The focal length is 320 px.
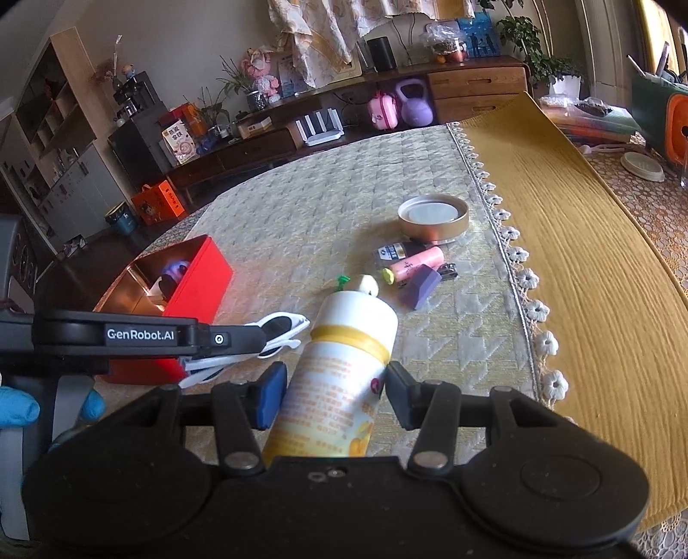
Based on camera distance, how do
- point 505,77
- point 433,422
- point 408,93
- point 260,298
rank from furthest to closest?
point 408,93, point 505,77, point 260,298, point 433,422

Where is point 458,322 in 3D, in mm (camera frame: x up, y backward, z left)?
(-23, -242, -96)

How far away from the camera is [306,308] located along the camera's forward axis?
31.3 centimetres

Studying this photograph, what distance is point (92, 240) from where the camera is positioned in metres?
3.123

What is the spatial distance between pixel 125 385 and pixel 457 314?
0.379 m

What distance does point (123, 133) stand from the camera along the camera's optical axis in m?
1.889

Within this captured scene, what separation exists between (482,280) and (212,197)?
2274 mm

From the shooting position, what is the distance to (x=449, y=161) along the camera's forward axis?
43.7cm

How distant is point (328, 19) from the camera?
4.142 ft

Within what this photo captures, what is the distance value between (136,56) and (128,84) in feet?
0.832

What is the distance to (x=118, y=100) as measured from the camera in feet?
6.101

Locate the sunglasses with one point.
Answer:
(280, 327)

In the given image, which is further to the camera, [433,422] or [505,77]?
[505,77]

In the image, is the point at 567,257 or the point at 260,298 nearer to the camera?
the point at 567,257

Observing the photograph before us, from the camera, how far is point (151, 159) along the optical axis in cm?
204.2

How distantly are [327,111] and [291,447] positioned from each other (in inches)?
77.06

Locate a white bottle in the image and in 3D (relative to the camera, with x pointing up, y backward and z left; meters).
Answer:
(344,344), at (-0.021, -0.129, -0.003)

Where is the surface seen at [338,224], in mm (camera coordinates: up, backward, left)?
(89, -404, -1)

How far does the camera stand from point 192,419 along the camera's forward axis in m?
0.082
